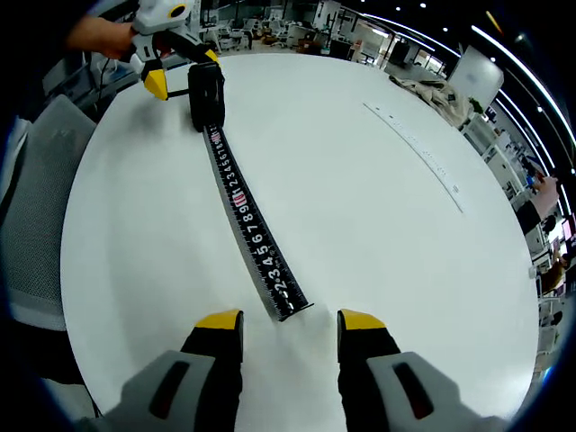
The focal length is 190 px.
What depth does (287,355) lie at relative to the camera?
0.381ft

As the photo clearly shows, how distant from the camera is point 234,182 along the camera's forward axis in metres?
0.17

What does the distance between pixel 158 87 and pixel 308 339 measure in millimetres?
309

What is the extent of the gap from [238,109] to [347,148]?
0.17 meters

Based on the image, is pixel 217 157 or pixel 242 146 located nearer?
pixel 217 157

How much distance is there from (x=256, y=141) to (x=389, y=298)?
22.2 cm

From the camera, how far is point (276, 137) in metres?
0.22

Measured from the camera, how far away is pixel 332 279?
0.491 ft

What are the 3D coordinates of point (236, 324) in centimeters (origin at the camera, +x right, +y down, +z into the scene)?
(-2.9, 5.4, 8.8)

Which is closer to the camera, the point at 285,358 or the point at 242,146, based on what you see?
the point at 285,358

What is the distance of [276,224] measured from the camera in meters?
0.17

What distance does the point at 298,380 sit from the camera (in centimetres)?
10.7

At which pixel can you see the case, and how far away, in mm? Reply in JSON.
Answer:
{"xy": [207, 94], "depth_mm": 173}

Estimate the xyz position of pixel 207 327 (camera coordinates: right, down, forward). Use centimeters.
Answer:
(-4.3, 5.4, 8.1)

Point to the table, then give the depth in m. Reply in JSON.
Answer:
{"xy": [387, 243], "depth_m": 0.174}

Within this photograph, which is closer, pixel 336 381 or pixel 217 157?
pixel 336 381

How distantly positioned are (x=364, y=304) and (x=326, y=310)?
35 mm

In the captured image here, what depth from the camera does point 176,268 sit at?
0.434 feet

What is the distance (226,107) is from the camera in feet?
0.81
